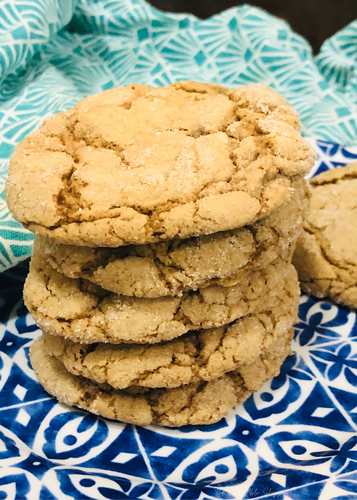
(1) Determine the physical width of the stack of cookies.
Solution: 0.07 m
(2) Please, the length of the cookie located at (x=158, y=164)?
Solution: 0.08 m
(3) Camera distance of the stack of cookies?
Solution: 0.18 m
